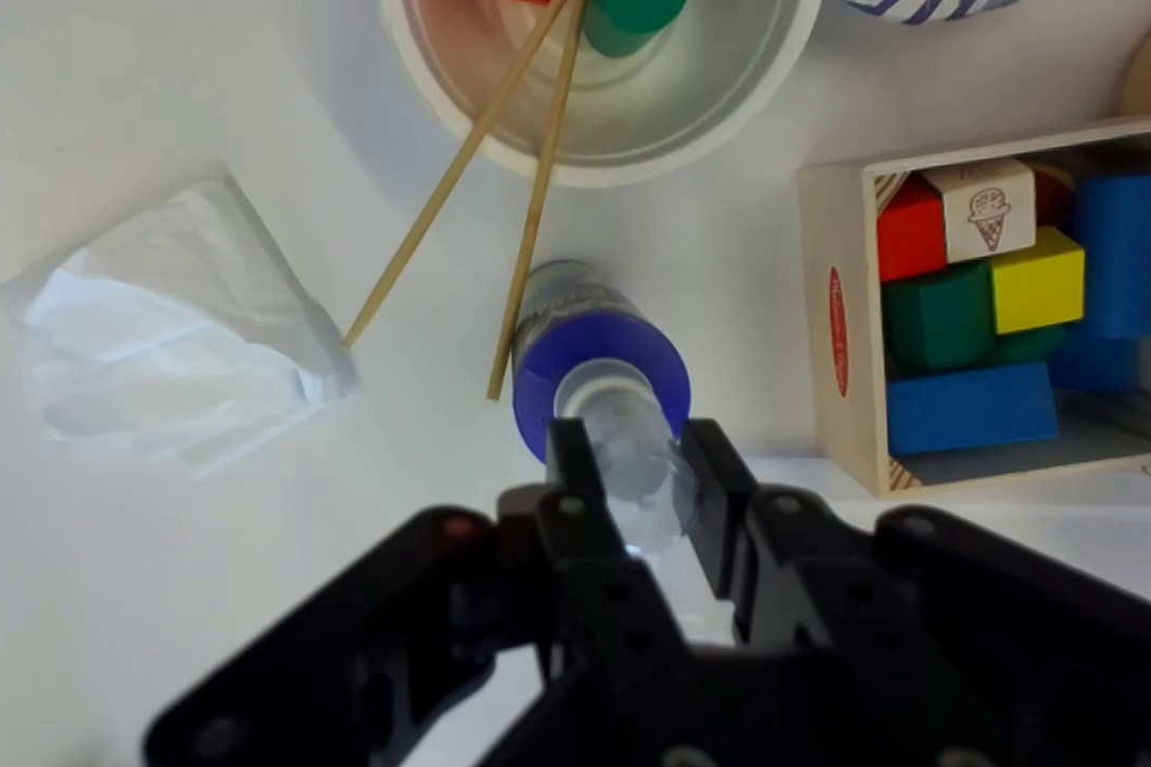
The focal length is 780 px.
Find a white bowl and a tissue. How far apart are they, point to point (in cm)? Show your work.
White bowl: at (660, 102), depth ≈ 32.0 cm
Tissue: at (187, 358), depth ≈ 34.8 cm
Gap across the image ≈ 22.9 cm
Depth gap = 34.8 − 32.0 = 2.8 cm
Total distance = √(gap across the image² + depth gap²) = √(22.9² + 2.8²) = 23.1 cm
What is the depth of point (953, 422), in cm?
31.1
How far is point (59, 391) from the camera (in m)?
0.355
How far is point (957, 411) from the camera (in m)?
0.311
